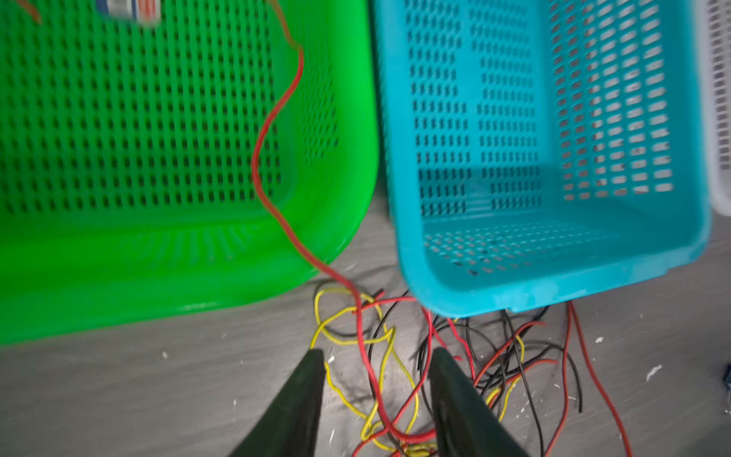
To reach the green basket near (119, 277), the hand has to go left.
